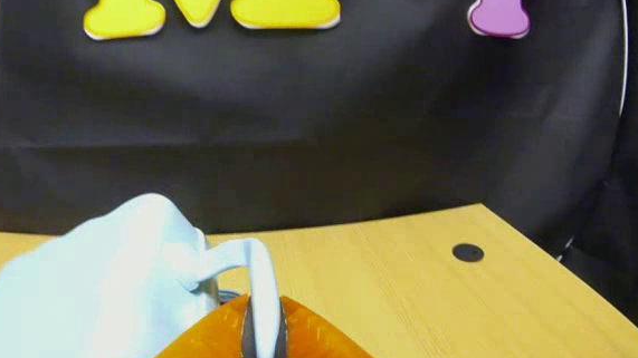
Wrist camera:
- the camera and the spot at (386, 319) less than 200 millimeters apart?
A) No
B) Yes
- A
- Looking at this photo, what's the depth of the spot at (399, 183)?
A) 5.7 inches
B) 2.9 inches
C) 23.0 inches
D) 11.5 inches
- C
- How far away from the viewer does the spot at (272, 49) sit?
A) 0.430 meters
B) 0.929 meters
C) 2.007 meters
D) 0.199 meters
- A
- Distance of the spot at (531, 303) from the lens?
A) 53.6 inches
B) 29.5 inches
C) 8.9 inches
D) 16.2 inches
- D
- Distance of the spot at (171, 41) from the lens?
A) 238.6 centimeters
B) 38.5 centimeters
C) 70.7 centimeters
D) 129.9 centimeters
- B
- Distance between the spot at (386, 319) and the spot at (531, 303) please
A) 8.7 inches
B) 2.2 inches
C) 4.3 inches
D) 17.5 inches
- A
